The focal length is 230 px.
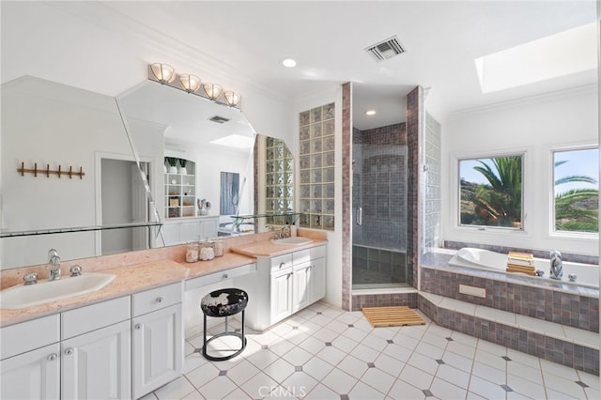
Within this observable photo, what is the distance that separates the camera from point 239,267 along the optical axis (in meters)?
2.18

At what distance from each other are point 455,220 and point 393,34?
124 inches

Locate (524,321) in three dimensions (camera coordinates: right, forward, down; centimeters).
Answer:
(209, 217, 114)

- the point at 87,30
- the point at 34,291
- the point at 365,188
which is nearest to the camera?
the point at 34,291

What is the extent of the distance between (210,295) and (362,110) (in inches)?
127

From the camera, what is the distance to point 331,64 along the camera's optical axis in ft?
7.75

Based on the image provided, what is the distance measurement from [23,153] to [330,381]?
2.57 metres

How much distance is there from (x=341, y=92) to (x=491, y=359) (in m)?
3.03

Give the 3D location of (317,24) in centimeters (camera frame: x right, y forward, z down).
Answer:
(14, 181, -136)

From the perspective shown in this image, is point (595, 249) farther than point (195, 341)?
Yes

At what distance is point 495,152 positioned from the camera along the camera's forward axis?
3496mm

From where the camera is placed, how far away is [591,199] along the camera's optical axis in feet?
9.59

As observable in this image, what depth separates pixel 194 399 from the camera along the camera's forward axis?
158 cm

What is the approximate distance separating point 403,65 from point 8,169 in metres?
3.21

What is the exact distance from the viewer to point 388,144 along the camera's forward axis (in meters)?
4.08

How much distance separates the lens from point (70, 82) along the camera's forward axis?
5.24 ft

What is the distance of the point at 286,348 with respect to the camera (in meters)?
2.12

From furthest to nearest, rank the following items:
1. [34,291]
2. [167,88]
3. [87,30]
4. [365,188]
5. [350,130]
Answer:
[365,188]
[350,130]
[167,88]
[87,30]
[34,291]

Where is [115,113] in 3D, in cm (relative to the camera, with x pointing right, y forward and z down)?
(-142, 178, -67)

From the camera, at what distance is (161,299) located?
1.55 m

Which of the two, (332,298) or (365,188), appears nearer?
(332,298)

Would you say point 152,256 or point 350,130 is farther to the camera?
point 350,130

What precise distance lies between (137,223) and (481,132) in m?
4.62
